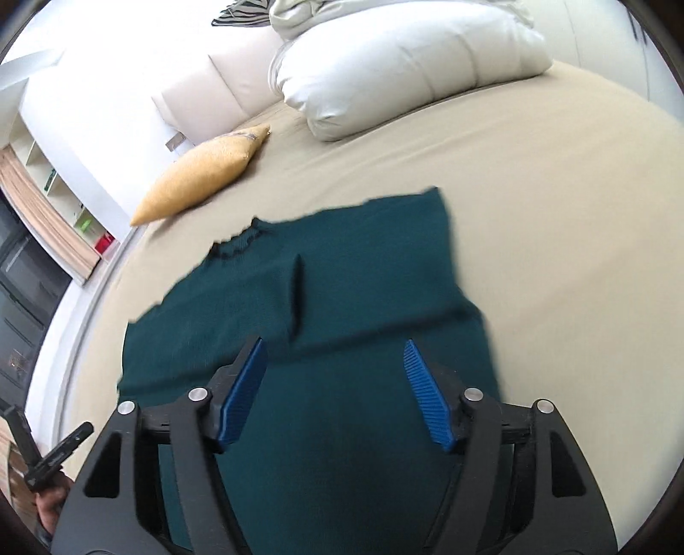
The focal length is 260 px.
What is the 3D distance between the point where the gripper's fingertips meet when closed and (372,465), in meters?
0.08

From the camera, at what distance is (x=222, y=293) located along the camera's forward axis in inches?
12.19

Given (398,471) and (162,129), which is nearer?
(398,471)

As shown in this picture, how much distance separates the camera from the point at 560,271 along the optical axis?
0.503ft

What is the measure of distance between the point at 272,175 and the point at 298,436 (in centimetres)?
48.6

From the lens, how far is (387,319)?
193 mm

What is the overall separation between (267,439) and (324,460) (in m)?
0.05

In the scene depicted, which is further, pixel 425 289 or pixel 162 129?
pixel 162 129

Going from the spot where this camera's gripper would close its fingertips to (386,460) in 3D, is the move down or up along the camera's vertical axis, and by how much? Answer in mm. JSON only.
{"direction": "down", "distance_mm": 76}

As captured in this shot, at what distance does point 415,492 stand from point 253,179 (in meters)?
0.60

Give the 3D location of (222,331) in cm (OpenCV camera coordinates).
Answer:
(-12.8, 5.7, 26.5)

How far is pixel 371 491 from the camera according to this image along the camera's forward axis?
12.4 centimetres

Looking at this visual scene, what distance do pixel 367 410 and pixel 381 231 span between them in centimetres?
16.8

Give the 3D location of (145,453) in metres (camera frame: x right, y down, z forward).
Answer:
(-0.061, 0.055, 0.052)

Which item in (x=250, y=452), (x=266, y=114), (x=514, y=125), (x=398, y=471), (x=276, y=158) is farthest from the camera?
(x=266, y=114)

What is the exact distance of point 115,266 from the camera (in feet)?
4.60

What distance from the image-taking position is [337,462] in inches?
5.65

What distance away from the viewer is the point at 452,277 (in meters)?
0.19

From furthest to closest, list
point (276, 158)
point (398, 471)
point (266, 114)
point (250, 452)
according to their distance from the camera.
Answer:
point (266, 114), point (276, 158), point (250, 452), point (398, 471)

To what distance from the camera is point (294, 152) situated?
1.796 feet

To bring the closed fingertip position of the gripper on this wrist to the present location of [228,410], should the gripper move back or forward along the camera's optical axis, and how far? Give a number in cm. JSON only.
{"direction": "back", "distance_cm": 6.2}

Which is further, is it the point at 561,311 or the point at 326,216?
the point at 326,216

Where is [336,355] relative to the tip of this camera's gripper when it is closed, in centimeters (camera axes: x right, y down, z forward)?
(-0.4, 2.1, 6.6)

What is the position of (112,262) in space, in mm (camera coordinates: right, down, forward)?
(-1641, -122, 1383)

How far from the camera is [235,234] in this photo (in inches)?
15.99

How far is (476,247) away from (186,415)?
225 millimetres

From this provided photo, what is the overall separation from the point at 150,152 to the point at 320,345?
7.832 ft
